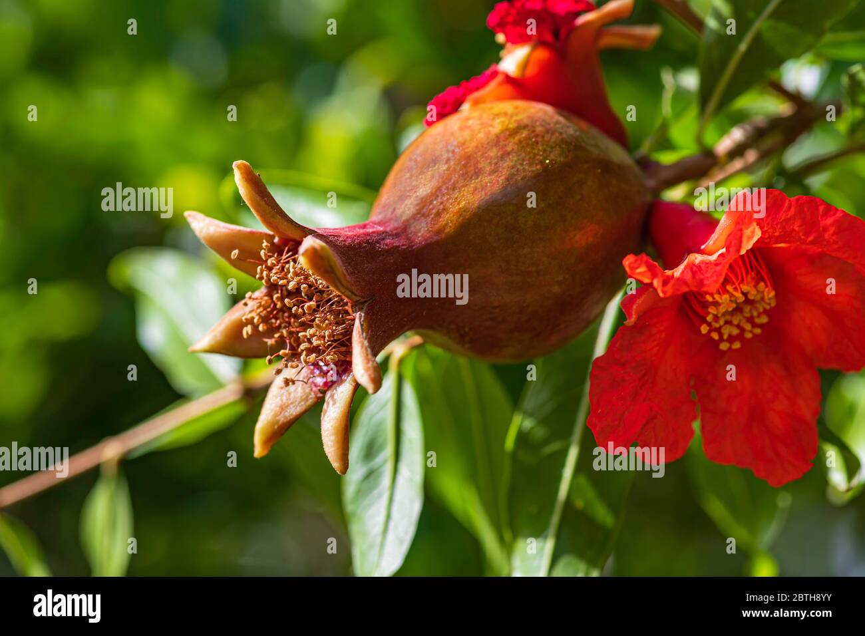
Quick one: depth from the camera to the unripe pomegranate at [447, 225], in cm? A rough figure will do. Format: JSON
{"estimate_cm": 17}
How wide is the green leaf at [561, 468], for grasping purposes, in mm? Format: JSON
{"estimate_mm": 19}
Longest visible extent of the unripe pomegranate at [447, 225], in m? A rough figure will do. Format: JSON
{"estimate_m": 0.06}
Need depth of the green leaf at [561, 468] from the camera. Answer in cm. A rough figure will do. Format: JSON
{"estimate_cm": 21}
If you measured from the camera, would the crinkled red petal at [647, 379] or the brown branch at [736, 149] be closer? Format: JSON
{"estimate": "crinkled red petal"}
